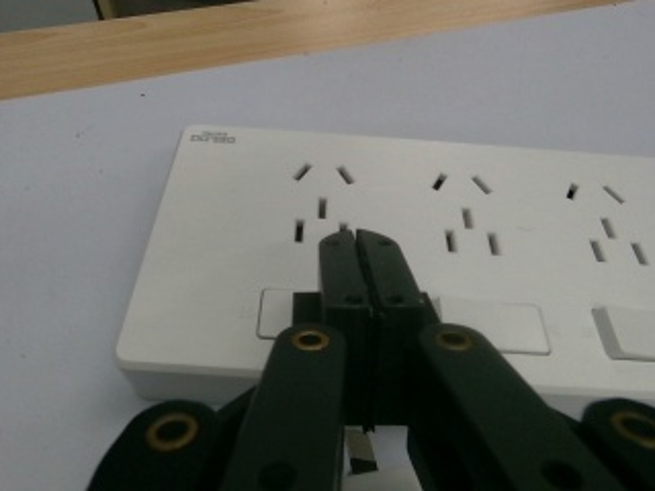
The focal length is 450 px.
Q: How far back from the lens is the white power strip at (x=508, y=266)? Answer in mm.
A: About 128mm
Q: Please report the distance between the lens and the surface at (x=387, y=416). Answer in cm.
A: About 8.0cm
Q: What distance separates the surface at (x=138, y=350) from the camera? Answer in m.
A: About 0.105m
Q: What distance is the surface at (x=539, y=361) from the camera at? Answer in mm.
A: About 112mm
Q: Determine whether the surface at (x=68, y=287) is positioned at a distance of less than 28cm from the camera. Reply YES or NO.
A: YES
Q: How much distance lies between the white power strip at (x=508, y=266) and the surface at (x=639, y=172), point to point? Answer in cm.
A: About 6.9cm
